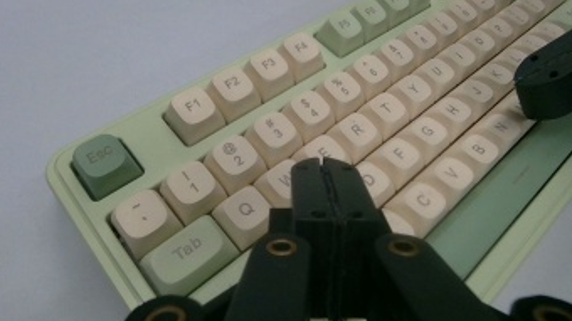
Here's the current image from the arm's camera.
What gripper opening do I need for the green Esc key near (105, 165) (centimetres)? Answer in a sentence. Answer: From the image, the width of the green Esc key near (105, 165) is estimated at 1.8 cm.
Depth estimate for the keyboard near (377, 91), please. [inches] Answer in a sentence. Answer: The keyboard near (377, 91) appears at a camera distance of 6.4 in.
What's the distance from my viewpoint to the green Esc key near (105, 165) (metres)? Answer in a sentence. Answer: The green Esc key near (105, 165) lies at roughly 0.124 m from the camera.
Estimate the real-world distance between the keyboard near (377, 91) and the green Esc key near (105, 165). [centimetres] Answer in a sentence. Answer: The distance from the keyboard near (377, 91) to the green Esc key near (105, 165) is 11.5 cm.
